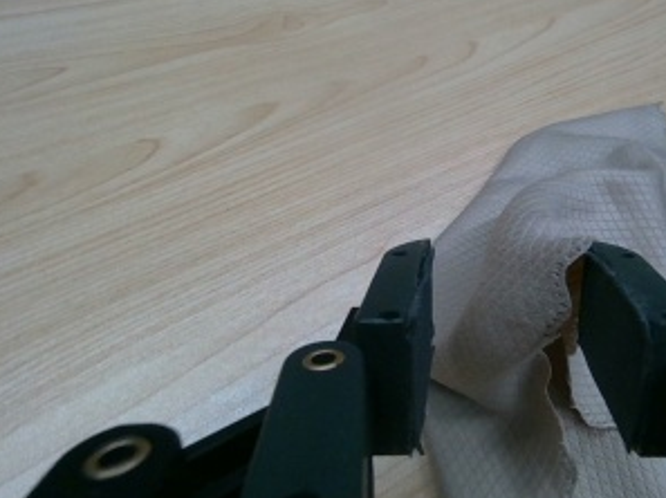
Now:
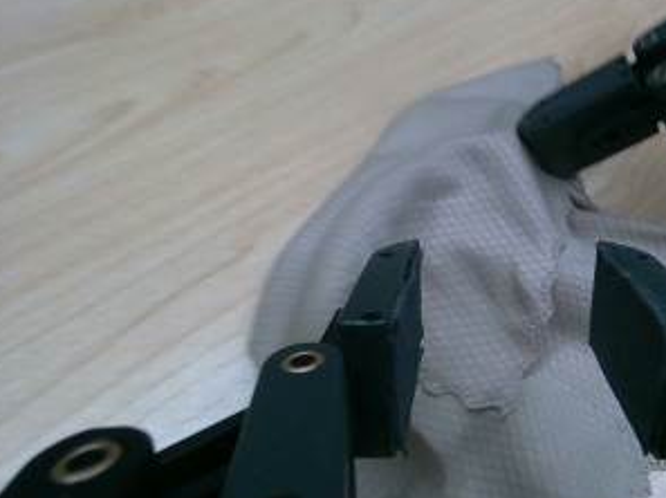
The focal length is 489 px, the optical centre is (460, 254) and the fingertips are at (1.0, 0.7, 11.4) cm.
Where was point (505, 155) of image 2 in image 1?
[637, 191]
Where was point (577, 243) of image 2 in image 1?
out of view
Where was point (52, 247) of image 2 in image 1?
[211, 229]
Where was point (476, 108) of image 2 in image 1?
[597, 145]
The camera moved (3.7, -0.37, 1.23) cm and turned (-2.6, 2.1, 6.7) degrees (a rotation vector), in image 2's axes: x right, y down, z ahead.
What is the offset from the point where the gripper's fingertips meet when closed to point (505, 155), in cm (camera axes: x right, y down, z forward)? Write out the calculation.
In image 1: (637, 191)
Lens distortion: small
Corrected for the turn = (637, 191) rotated by (2.6, -2.1, -6.7) degrees = (609, 150)
Shift in x = 609 - 505 = 104 px
Pixels from centre = 609 - 460 = 149 px
Depth = (focal length * move right - pixels from centre * move ahead) / shift = (489 * 3.7 - 149 * 1.23) / 104 = (1809.3 - 183.27) / 104 = 1626.03 / 104 = 15.6 cm
Right of the camera = (x - centre x) * depth / focal length = (505 - 460) * 15.6 / 489 = 1.4 cm
Down from the camera = (y - centre y) * depth / focal length = (155 - 254) * 15.6 / 489 = -3.2 cm
From the fingertips = (right, down, depth) - fingertips = (1.4, -3.2, 15.6) - (1.0, 0.7, 11.4) = (0.4, -3.9, 4.2) cm
Between the fingers? no
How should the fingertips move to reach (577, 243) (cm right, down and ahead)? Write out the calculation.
In image 1: out of view, so can't triangulate
Depth by eye ≈ 16.1 cm
Right of the camera = (x - centre x) * depth / focal length = (577 - 460) * 16.1 / 489 = 3.9 cm
Down from the camera = (y - centre y) * depth / focal length = (243 - 254) * 16.1 / 489 = -0.4 cm
From the fingertips = (right, down, depth) - fingertips = (3.9, -0.4, 16.1) - (1.0, 0.7, 11.4) = (2.9, -1.1, 4.7) cm
Between the fingers? no
